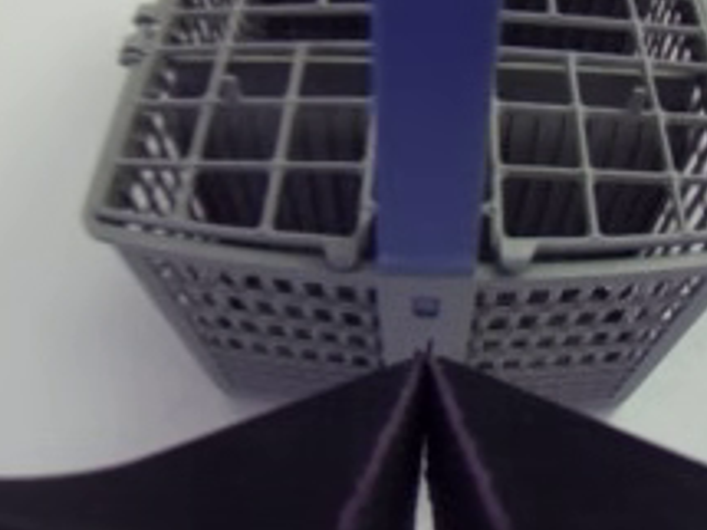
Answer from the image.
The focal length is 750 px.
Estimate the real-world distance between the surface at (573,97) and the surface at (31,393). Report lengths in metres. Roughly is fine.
Roughly 0.22 metres.

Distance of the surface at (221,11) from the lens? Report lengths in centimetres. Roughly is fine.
Roughly 19 centimetres.

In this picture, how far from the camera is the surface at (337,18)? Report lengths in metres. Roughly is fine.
Roughly 0.19 metres.

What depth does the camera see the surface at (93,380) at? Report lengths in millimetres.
Roughly 264 millimetres.

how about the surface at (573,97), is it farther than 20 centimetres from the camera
Nope.

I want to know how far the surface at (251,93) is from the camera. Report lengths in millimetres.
Roughly 185 millimetres.

